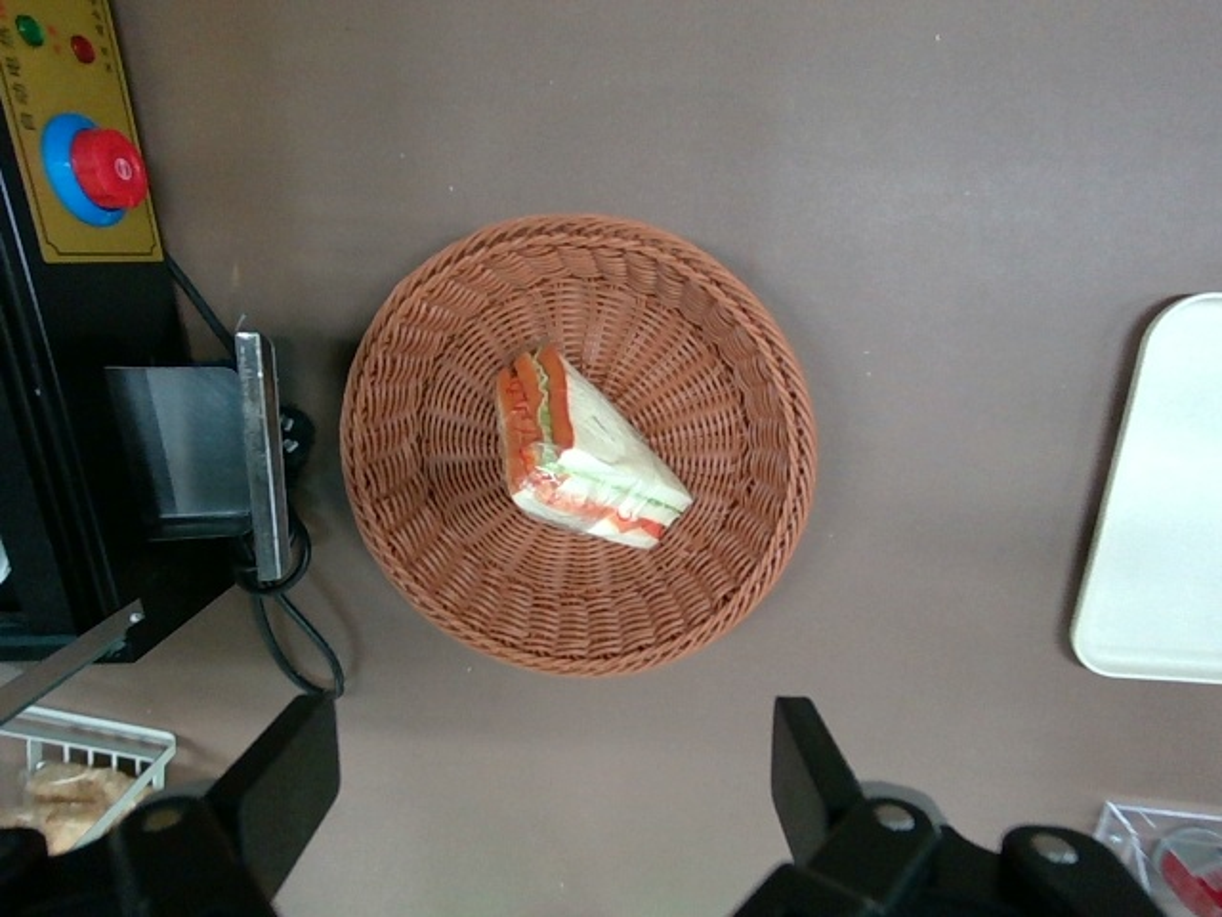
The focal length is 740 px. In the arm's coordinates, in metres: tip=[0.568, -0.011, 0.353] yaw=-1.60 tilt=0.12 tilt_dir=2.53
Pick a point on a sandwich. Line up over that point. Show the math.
Sandwich: at (581, 453)
Going straight down, the gripper lands at: (624, 429)
Offset right in the image ≈ -0.018 m
Offset up in the image ≈ 0.001 m
Image right, in the arm's axes = (cos(yaw), sin(yaw)) = (cos(-1.60), sin(-1.60)) = (-0.029, -1.000)
Image up, in the arm's axes = (-sin(yaw), cos(yaw)) = (1.000, -0.029)
Move = offset right · image right + offset up · image up = -0.018 · (-0.029, -1.000) + 0.001 · (1.000, -0.029) = (0.002, 0.018) m
Goal = tip + move = (0.568, -0.011) + (0.002, 0.018) = (0.570, 0.007) m
Distance to move = √(0.002² + 0.018²) = 0.018 m
Lined up to begin with (within 0.02 m)? 0.018 < 0.02, so yes
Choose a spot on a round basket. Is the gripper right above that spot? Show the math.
Round basket: at (411, 327)
Going straight down, the gripper lands at: (624, 429)
Offset right in the image ≈ -0.132 m
Offset up in the image ≈ 0.058 m
Image right, in the arm's axes = (cos(yaw), sin(yaw)) = (cos(-1.60), sin(-1.60)) = (-0.029, -1.000)
Image up, in the arm's axes = (-sin(yaw), cos(yaw)) = (1.000, -0.029)
Move = offset right · image right + offset up · image up = -0.132 · (-0.029, -1.000) + 0.058 · (1.000, -0.029) = (0.062, 0.130) m
Goal = tip + move = (0.568, -0.011) + (0.062, 0.130) = (0.630, 0.119) m
Distance to move = √(0.062² + 0.130²) = 0.144 m
Lined up (within 0.02 m)? 0.144 ≥ 0.02, so no
